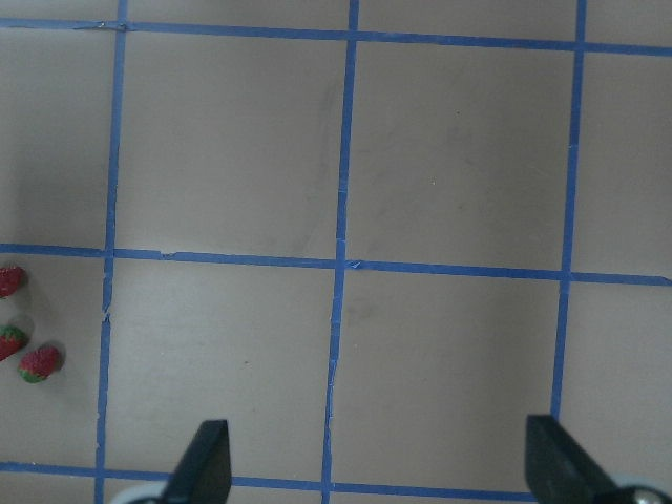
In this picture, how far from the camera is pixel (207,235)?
51.4 centimetres.

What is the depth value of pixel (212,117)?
51.0 centimetres.

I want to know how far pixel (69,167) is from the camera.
51.3 centimetres.

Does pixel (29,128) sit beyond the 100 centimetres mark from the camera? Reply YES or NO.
NO.

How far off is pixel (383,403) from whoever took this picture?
52.0 centimetres.

